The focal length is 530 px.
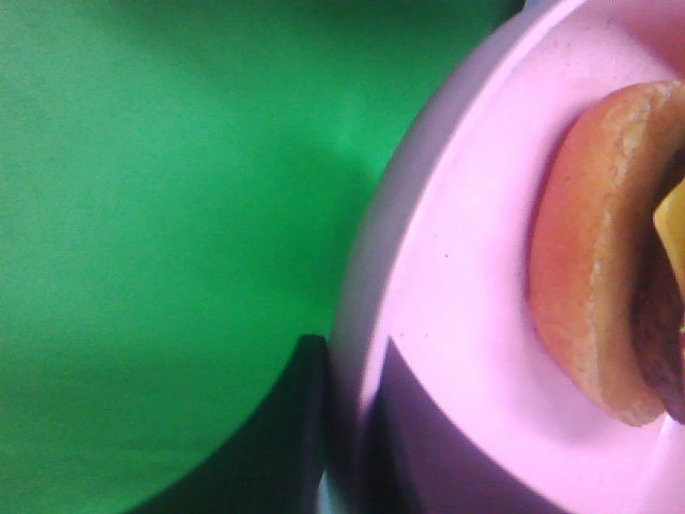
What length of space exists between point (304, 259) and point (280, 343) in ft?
0.158

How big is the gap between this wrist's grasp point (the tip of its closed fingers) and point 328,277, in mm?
193

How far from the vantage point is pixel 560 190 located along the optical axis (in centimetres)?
16.2

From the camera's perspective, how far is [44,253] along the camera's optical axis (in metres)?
0.212

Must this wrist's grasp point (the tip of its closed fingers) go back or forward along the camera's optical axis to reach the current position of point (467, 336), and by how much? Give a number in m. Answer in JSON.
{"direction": "forward", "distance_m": 0.034}

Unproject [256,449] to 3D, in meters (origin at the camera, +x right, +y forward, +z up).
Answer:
(-0.012, 0.072, -0.028)

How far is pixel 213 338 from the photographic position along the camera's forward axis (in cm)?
26.9

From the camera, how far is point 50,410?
0.224m

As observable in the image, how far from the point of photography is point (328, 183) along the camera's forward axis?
0.988 feet

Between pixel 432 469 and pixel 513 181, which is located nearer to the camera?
pixel 432 469

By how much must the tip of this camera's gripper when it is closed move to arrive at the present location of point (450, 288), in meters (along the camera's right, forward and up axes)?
(0.029, 0.027, 0.017)

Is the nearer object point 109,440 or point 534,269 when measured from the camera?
point 534,269

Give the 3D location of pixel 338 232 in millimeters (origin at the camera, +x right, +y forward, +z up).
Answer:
(-2, 313, 3)

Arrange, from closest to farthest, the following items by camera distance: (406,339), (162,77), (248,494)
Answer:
(248,494) → (406,339) → (162,77)

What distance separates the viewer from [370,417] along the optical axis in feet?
0.305

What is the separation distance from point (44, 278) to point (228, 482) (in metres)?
0.184

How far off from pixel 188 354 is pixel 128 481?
63 millimetres

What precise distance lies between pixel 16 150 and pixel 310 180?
0.455ft

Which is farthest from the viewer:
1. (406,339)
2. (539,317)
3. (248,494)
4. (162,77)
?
(162,77)

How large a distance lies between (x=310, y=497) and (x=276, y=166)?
0.227m

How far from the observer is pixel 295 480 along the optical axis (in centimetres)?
6.5

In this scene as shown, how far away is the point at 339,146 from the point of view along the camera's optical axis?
0.303 m

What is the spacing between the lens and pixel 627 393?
0.517 ft

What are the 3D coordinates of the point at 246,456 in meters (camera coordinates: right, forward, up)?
(-0.013, 0.070, -0.028)

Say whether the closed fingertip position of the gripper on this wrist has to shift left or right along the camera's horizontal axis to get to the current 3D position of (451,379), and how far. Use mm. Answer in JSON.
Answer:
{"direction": "right", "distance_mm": 30}

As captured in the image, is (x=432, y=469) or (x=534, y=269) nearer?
(x=432, y=469)

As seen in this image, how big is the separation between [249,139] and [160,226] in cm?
6.1
